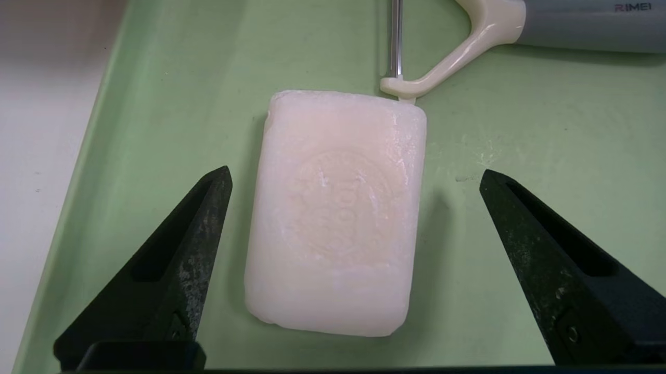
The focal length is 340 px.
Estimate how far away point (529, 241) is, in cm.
9.1
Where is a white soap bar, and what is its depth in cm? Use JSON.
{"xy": [336, 213], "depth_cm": 11.7}
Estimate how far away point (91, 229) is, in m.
0.140
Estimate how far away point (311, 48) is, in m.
0.148
